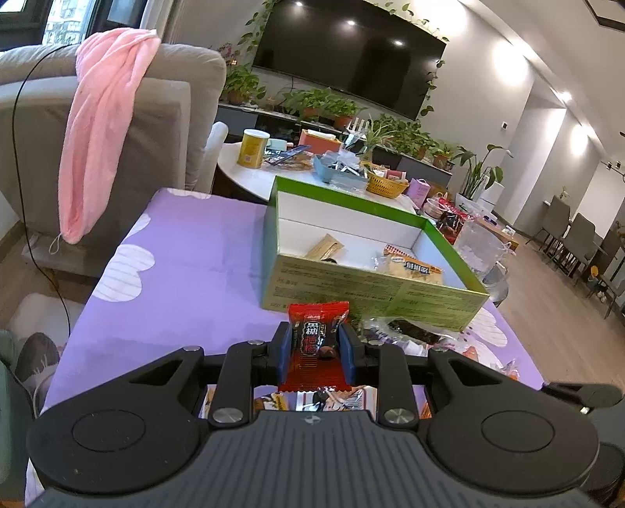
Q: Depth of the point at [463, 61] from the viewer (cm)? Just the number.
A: 220.3
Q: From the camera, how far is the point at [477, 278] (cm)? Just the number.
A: 35.7
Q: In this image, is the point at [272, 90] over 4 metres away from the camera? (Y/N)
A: N
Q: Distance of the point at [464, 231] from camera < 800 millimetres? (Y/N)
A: Y
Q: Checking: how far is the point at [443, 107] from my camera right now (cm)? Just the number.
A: 249.3
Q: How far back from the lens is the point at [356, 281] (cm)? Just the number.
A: 28.5
